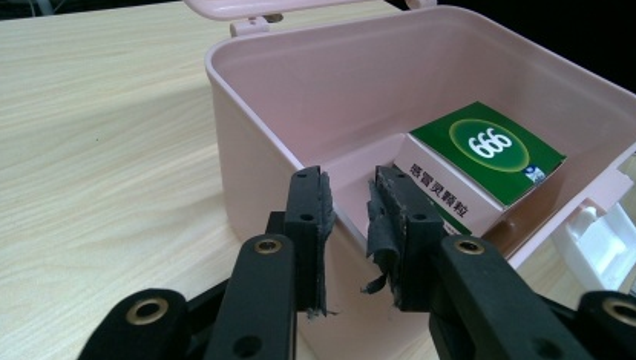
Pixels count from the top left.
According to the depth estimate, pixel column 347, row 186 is 0.278m from the camera.
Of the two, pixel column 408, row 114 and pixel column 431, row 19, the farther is pixel column 408, row 114.
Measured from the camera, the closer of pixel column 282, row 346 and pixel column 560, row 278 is pixel column 282, row 346.
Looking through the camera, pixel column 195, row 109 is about 0.325m away.
